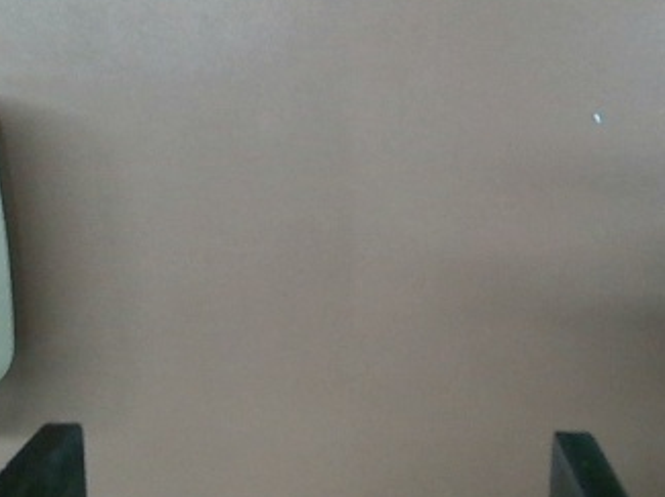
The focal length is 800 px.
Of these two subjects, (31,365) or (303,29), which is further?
(31,365)

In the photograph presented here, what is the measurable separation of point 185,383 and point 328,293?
0.141m

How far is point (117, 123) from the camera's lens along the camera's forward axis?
2.037ft

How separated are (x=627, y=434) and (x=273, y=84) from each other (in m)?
0.403

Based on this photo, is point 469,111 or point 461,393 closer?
point 469,111

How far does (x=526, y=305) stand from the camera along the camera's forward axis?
0.635m

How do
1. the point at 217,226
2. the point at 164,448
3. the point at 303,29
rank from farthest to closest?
1. the point at 164,448
2. the point at 217,226
3. the point at 303,29

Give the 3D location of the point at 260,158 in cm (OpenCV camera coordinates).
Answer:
(-5.5, -7.1, 62.0)

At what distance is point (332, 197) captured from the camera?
2.047 feet

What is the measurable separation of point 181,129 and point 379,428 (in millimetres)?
290

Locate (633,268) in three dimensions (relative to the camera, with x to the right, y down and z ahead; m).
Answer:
(0.239, 0.016, 0.622)

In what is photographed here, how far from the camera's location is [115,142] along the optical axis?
0.624 meters

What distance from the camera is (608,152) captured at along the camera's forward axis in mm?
603

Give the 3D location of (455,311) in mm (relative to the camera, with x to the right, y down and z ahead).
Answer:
(99, 50, 639)

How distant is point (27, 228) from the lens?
25.38 inches

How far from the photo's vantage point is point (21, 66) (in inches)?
24.22

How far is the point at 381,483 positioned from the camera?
0.677 metres

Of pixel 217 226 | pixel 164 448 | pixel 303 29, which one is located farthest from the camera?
pixel 164 448

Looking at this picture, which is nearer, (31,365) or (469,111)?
(469,111)

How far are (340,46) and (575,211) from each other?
0.737 feet

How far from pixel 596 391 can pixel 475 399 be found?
9.8 centimetres

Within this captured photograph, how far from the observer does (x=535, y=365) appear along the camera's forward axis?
2.118ft

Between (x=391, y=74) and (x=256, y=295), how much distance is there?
0.675ft
